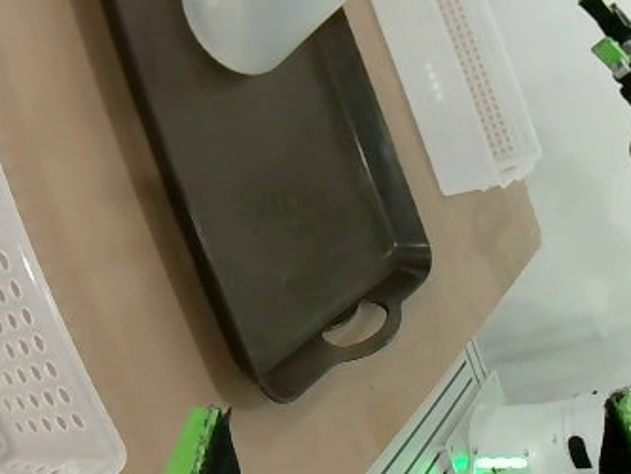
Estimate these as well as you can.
<question>Can you tell how far the dark brown tray at 262,148 is from the camera? Give it in centimeters. Tell me briefly.</question>
<answer>Roughly 51.6 centimetres.</answer>
<question>Can you tell how far the surface at 296,292 is from the camera? Give it in centimeters. Tell me briefly.</question>
<answer>Roughly 50.9 centimetres.</answer>
<question>Can you tell how far the surface at 307,376 is from the camera? Give it in centimeters. Tell me briefly.</question>
<answer>Roughly 46.4 centimetres.</answer>
<question>Can you tell how far the surface at 446,389 is from the camera? Give it in centimeters. Tell me briefly.</question>
<answer>Roughly 100.7 centimetres.</answer>
<question>Can you tell how far the surface at 156,48 is from the camera? Give it in centimeters. Tell me briefly.</question>
<answer>Roughly 44.4 centimetres.</answer>
<question>Can you tell how far the surface at 383,387 is from the camera? Give it in centimeters. Tell me briefly.</question>
<answer>Roughly 57.8 centimetres.</answer>
<question>So how far away from us is the surface at 533,325 in this picture? Give it in centimeters. Answer in a sentence.</question>
<answer>That's 180.2 centimetres.</answer>
